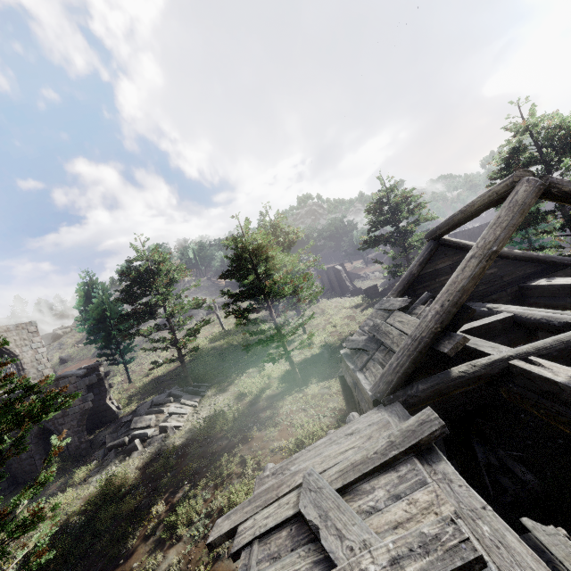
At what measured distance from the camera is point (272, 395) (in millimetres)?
15641

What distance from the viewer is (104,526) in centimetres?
1073

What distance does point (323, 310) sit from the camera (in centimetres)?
3294

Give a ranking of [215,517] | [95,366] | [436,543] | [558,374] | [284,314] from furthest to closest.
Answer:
[95,366]
[284,314]
[215,517]
[558,374]
[436,543]

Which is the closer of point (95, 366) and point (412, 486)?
point (412, 486)

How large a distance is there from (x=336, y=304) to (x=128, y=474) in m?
25.0

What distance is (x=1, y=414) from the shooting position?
21.7 feet

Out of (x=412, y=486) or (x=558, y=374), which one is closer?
(x=412, y=486)

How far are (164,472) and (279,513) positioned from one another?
1113 cm

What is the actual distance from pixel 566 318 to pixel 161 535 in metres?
12.7

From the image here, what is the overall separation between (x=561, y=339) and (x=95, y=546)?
15074 millimetres

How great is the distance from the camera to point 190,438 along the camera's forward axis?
46.9 feet

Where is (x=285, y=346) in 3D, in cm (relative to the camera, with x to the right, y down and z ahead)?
(2, 337, 1573)

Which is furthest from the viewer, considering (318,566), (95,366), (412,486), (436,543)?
(95,366)

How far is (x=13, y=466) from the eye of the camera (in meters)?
16.9

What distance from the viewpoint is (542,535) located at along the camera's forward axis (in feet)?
16.5

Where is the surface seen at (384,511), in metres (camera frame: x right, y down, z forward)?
(1.09, 2.50, 3.16)

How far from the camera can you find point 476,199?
7.07 meters

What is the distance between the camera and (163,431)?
51.2ft

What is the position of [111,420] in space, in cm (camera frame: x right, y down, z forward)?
(-1220, 945, 1997)

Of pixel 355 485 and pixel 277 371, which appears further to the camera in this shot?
pixel 277 371

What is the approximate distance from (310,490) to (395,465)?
1.22 metres

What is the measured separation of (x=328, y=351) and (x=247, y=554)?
52.2 ft
